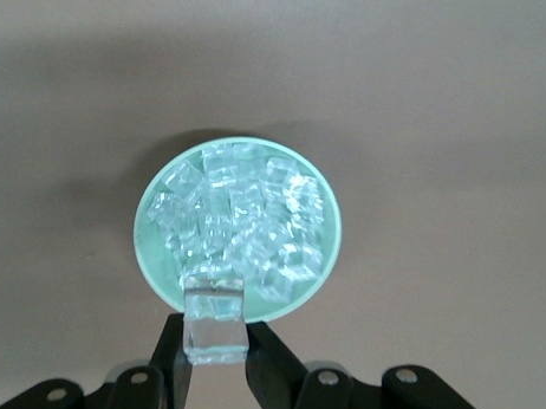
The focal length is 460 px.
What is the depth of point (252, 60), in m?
0.315
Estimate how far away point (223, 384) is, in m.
0.403
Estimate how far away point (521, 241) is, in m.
0.377
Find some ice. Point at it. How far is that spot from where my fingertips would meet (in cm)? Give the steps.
Where the fingertips would meet: at (222, 338), depth ≈ 16.4 cm
Ice: at (214, 299), depth ≈ 15.5 cm
Ahead = object depth − fingertip depth = 15.5 − 16.4 = -0.9 cm
Right of the fingertips ≈ -0.2 cm
Down from the fingertips ≈ -1.6 cm
Distance = √(ahead² + right² + down²) = √((-0.9)² + (-0.2)² + (-1.6)²) = 1.8 cm
